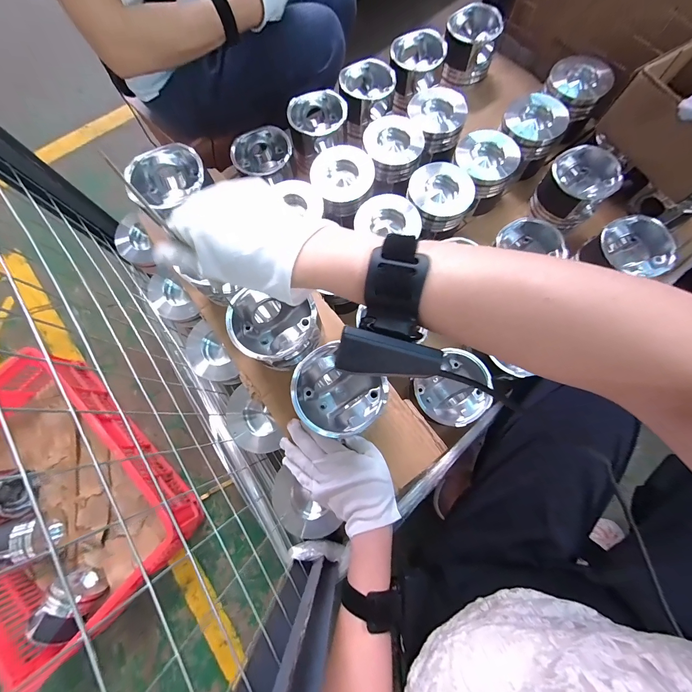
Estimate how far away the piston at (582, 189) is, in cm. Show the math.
Edges: (538, 218), (610, 151)
Actual size ≈ 18.5 cm
Size in the image = √((610 − 538)² + (218 − 151)²) = 98 px
Focal length ≈ 310 px
Distance from the camera = focal length × actual size / size in the image = 310 × 18.5 / 98 = 58.5 cm
